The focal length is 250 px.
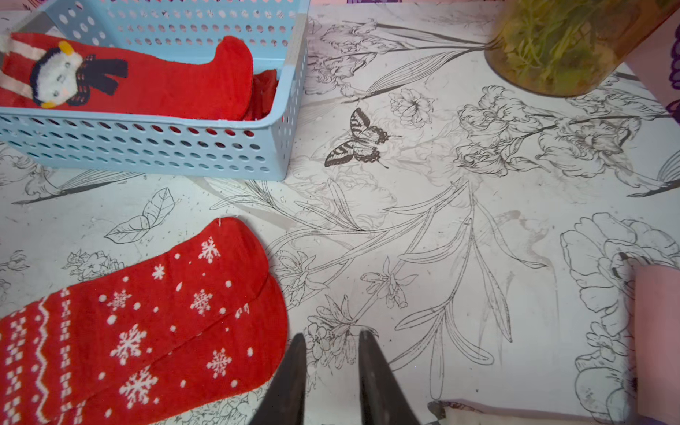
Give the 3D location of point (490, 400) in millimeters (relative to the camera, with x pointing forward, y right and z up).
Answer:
(173, 101, -118)

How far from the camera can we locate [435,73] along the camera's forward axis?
33.1cm

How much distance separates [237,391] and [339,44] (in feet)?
1.32

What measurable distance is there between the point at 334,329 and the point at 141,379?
0.454 feet

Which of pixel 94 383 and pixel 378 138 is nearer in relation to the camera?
pixel 94 383

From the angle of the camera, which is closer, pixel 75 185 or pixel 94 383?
pixel 94 383

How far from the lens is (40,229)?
227mm

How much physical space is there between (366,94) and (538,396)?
30.7 centimetres

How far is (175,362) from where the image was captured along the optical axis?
0.579 ft

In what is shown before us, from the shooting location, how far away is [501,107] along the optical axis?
30.1 centimetres

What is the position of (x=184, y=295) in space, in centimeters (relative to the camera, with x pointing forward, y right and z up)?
(19.5, -12.5, -6.1)

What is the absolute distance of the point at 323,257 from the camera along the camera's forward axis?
216mm

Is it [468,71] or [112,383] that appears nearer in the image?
[112,383]

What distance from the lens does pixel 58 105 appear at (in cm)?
22.8

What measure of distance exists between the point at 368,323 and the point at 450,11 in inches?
18.39

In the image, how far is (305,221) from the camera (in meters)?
0.23

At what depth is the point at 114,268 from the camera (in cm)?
21.2
